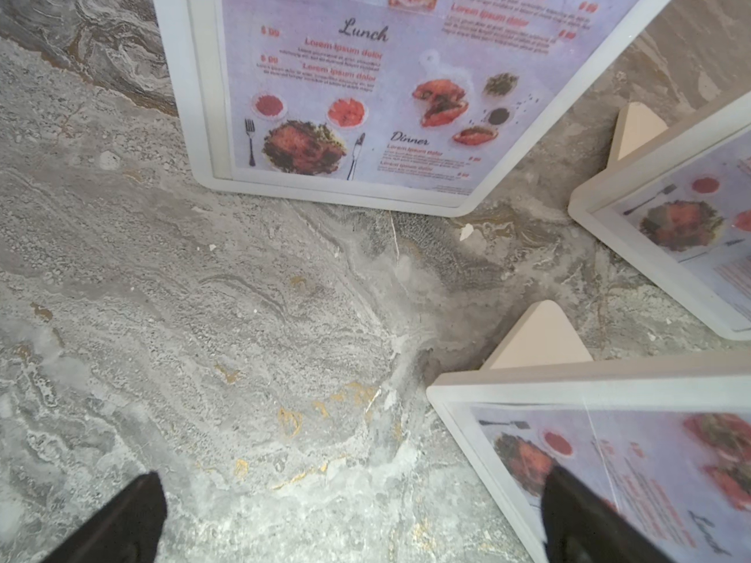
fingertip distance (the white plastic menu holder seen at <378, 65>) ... 13.3 cm
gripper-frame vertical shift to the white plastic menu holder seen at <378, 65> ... 8.5 cm up
